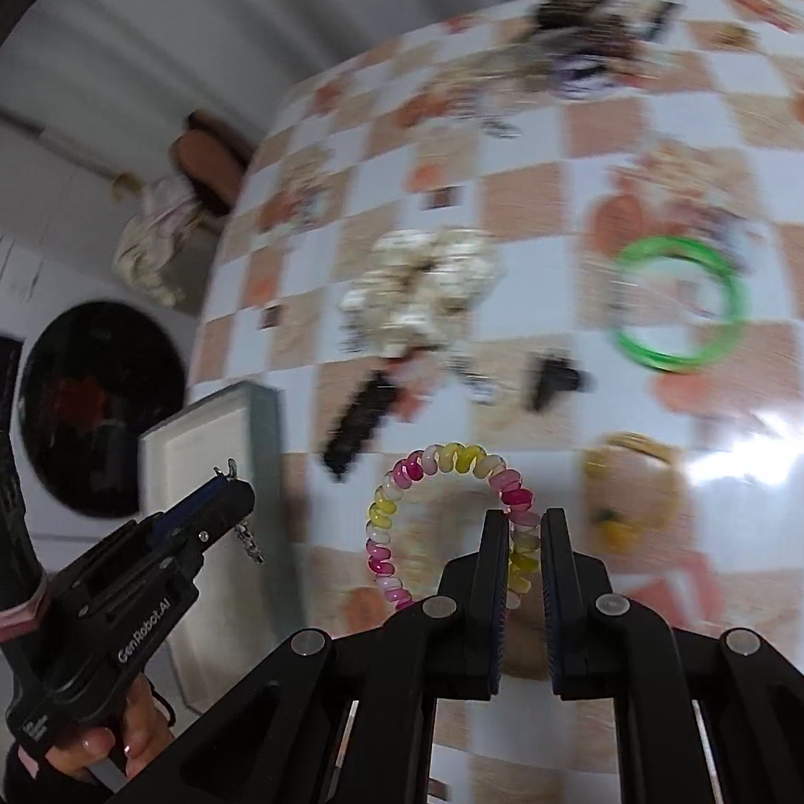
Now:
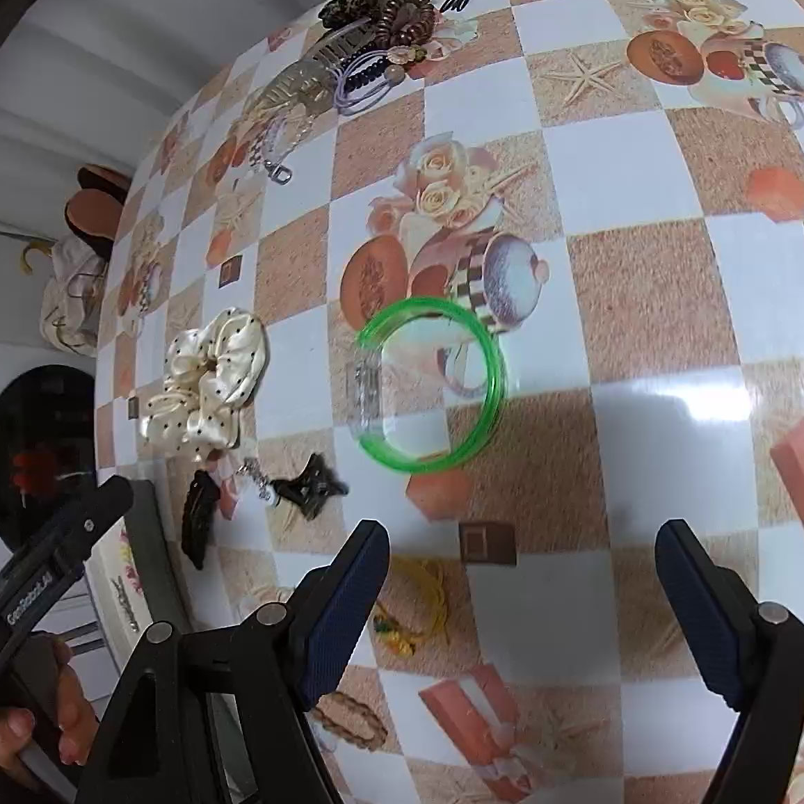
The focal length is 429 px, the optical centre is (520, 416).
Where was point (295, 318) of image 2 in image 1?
[530, 242]
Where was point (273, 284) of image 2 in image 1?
[501, 213]
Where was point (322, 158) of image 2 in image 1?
[547, 126]
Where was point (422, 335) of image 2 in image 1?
[667, 269]
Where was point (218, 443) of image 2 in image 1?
[431, 336]
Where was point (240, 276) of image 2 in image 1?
[455, 203]
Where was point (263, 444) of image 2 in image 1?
[480, 345]
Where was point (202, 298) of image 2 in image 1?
[397, 218]
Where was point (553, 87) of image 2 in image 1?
[744, 119]
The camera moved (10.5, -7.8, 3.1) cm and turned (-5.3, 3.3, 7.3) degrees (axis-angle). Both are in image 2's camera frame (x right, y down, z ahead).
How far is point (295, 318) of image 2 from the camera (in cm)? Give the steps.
Match in image 1: (530, 242)
Lens distortion: too large to triangulate
Depth by eye ~ 21.5 cm
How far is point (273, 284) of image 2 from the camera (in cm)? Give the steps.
Match in image 1: (501, 213)
Lens distortion: too large to triangulate
Depth by eye ~ 22.2 cm
